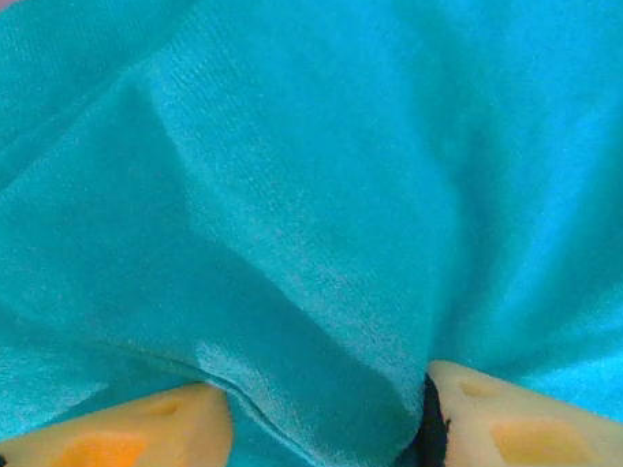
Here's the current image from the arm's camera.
(1) gap between jaw tips and the teal cloth located at (351, 124)?
[a] 3.1 cm
[b] 4.7 cm
Solution: b
